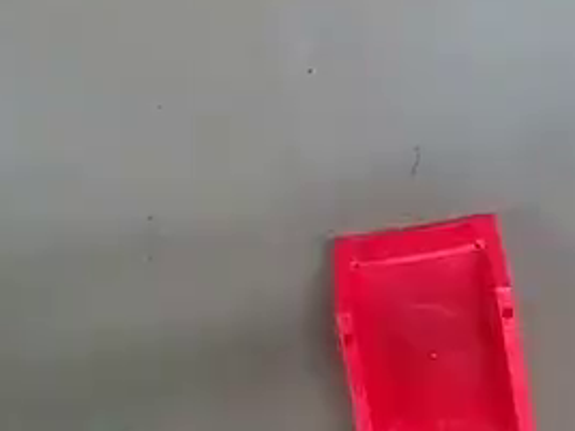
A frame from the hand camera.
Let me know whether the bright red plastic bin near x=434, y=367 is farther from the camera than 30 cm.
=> yes
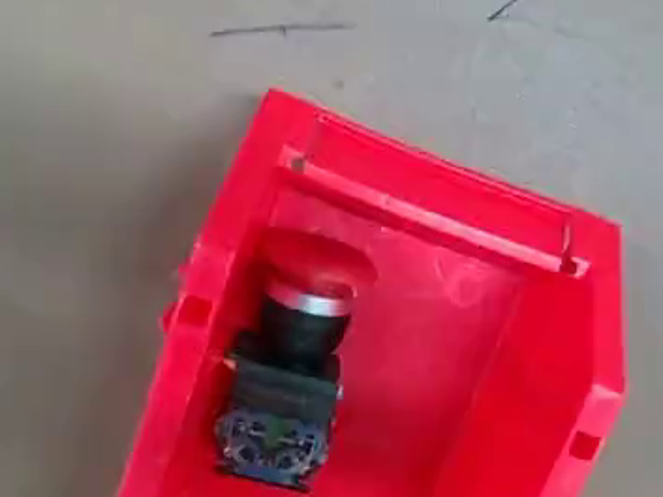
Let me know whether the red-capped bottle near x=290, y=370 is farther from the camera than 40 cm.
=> no
